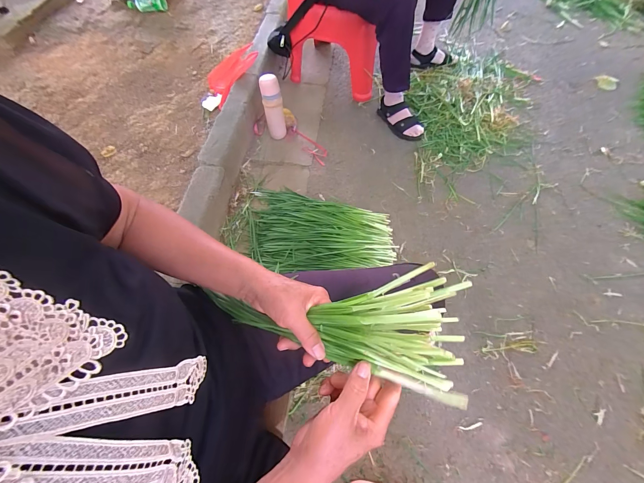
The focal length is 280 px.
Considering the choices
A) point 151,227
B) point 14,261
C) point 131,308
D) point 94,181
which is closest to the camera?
point 14,261

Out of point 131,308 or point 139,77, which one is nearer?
point 131,308

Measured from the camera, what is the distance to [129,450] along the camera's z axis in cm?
18.4

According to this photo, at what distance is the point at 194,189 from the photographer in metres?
0.86

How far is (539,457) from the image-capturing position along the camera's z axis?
0.65 meters

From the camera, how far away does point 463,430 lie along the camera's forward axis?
0.68 meters

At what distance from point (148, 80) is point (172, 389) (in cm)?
156.8

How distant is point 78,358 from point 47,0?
2.78 meters

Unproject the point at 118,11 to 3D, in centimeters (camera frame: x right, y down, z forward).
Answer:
(-119.6, -135.1, 166.5)

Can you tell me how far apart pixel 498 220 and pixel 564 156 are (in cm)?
43.5

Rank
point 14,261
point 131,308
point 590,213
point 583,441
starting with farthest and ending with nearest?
point 590,213 → point 583,441 → point 131,308 → point 14,261

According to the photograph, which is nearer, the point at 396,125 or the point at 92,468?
the point at 92,468

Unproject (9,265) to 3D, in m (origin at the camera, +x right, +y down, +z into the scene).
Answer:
(-0.182, 0.014, 0.165)

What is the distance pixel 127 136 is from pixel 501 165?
4.750ft

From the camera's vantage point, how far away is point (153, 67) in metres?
1.40

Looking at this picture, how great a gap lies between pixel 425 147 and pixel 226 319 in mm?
997

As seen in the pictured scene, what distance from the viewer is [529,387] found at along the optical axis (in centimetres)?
70.9

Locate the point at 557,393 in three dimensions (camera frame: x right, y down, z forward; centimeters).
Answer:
(58.8, 37.9, 70.6)

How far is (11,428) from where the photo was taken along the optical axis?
146mm

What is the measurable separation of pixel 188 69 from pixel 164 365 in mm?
1551

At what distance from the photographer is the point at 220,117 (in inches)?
40.24

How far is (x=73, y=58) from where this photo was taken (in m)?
1.49
